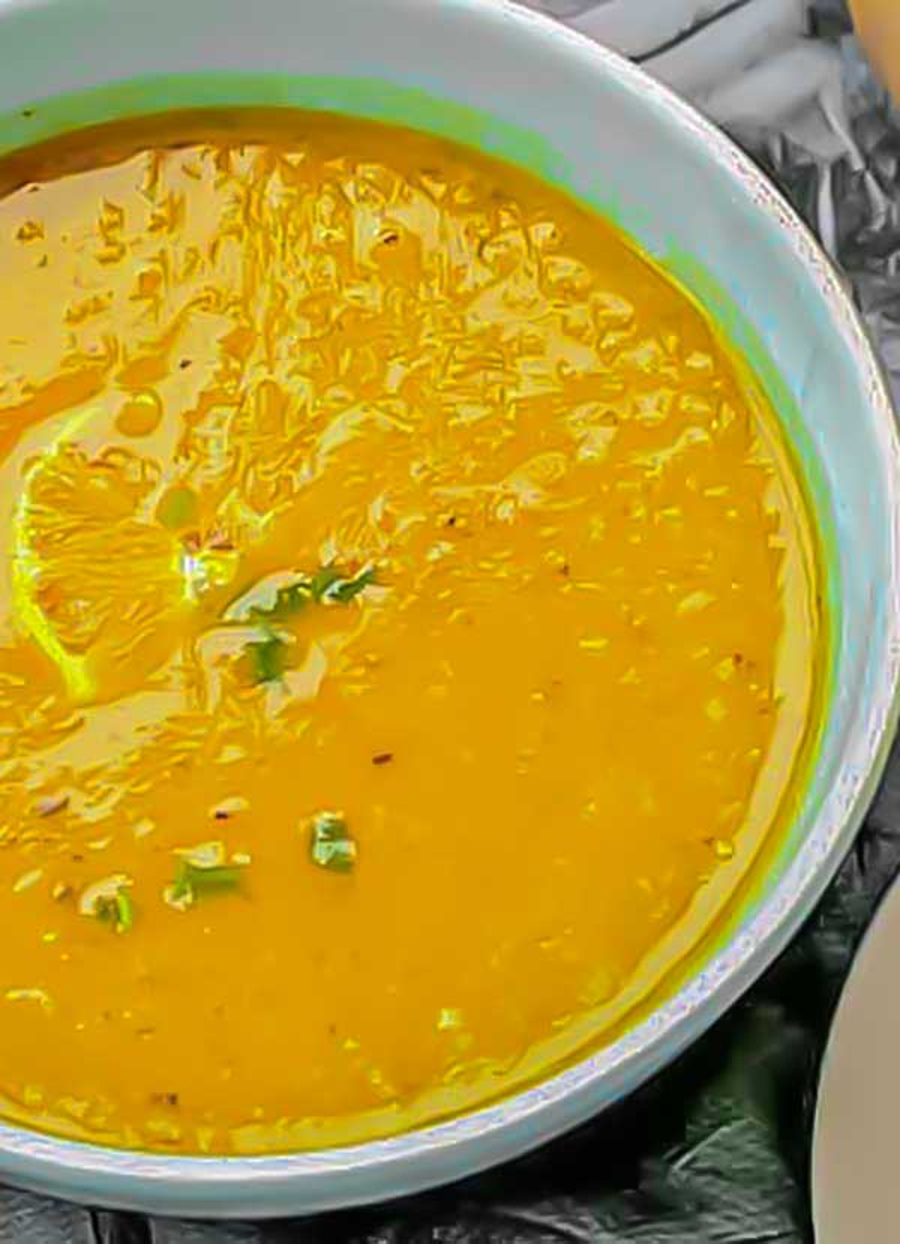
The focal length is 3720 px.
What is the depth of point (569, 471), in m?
0.499
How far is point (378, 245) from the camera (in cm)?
51.5
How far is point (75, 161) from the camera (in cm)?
53.1
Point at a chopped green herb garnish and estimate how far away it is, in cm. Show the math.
Position in the image: (288, 609)
Endpoints: (248, 659), (371, 569)
Span in pixels = sqrt((371 - 248)^2 + (659 - 569)^2) = 152 px
Actual span: about 2.0 cm
Depth = focal length * actual span / span in pixels = 3720 * 2.0 / 152 = 48.9 cm
